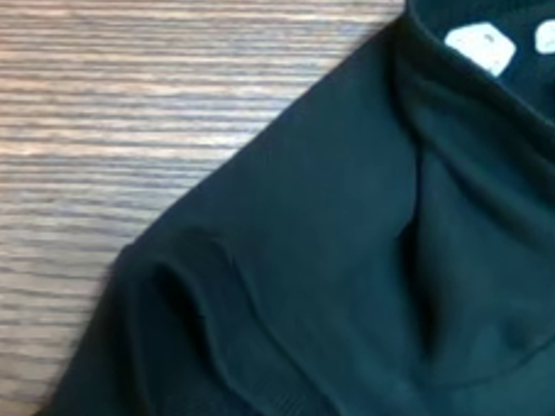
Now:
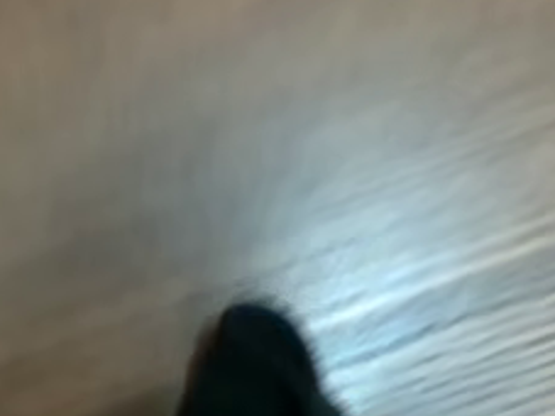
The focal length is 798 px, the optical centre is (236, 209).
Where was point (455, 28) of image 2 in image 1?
out of view
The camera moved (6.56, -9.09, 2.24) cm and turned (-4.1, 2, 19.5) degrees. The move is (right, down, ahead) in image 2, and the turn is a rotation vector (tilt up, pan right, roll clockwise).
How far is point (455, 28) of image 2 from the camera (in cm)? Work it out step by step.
Same point in image 1: out of view, so can't triangulate
Estimated depth ≈ 21.3 cm
